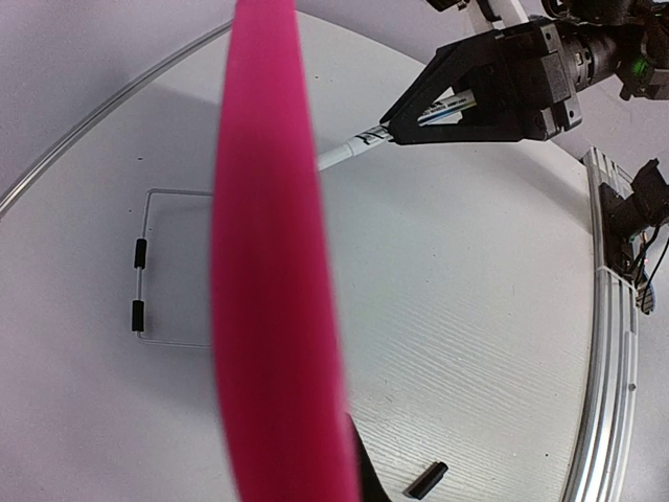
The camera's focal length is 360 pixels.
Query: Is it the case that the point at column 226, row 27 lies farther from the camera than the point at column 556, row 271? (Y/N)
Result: Y
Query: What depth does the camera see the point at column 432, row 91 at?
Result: It's roughly 179 mm from the lens.
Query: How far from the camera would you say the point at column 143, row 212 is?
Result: Looks like 332 mm.
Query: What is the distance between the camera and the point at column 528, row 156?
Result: 520 mm, roughly.
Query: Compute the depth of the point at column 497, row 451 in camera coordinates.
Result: Roughly 283 mm from the viewpoint.
